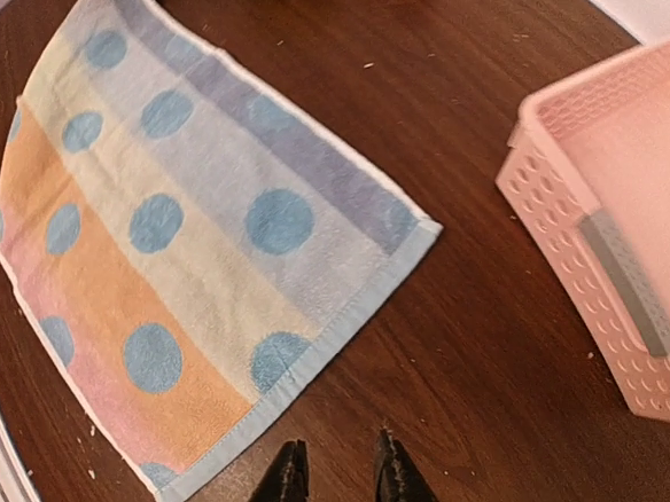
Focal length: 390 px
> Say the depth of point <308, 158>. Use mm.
257 millimeters
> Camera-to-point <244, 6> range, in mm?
314 millimeters
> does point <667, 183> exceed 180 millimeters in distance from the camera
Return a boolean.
true
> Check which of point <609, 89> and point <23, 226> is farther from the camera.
point <23, 226>
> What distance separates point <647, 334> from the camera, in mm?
138 millimeters
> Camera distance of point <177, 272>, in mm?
239 millimeters
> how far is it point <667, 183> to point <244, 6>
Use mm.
408 millimeters
